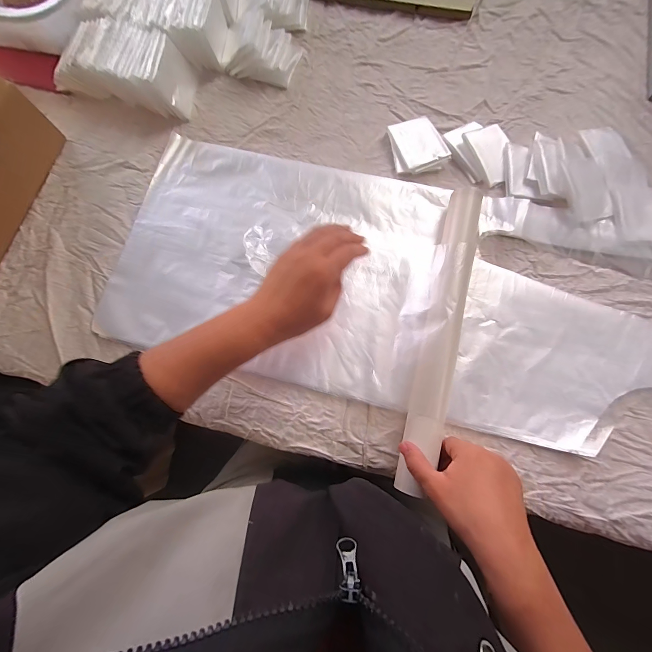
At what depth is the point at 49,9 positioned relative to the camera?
0.425m

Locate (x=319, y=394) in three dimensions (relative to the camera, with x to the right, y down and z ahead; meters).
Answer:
(-0.007, 0.081, 0.364)

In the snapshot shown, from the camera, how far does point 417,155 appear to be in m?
0.432

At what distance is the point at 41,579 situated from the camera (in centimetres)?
14.6

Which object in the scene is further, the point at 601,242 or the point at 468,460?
the point at 601,242

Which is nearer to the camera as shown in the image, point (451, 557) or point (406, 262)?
point (451, 557)

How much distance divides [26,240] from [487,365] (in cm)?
61.4

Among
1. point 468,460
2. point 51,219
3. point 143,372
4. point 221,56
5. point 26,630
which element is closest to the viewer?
point 26,630

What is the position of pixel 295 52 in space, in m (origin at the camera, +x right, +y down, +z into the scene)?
(-0.049, -0.433, 0.490)

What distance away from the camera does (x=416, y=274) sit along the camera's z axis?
1.234 ft

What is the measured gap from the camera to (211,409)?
36.5 cm

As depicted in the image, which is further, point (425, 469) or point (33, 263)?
point (33, 263)

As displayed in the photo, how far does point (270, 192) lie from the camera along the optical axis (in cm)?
42.9

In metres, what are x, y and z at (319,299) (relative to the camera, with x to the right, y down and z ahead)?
(-0.006, -0.024, 0.281)

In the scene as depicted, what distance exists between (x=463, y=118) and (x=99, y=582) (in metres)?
0.624

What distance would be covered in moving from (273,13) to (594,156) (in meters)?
0.519

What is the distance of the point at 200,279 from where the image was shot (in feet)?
1.306

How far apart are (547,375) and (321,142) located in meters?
0.436

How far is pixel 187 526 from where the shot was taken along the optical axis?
0.198 metres

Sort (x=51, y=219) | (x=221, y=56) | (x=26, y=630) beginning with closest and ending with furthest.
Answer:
(x=26, y=630) < (x=51, y=219) < (x=221, y=56)

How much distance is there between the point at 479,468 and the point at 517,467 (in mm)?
104

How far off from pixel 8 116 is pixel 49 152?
0.058 metres

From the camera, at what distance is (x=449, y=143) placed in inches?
17.25
